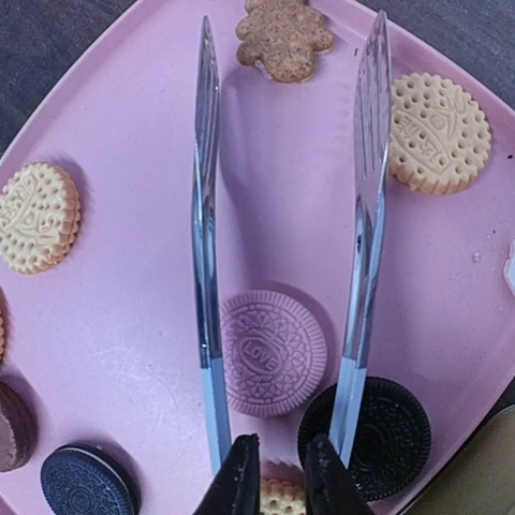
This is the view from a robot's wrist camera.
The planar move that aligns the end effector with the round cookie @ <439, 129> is 5.7 centimeters to the right and 8.1 centimeters up.
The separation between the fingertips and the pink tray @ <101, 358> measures 8.1 centimeters.
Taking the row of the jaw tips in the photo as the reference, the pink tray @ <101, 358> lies above it.
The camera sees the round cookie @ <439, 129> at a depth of 11.8 centimeters.
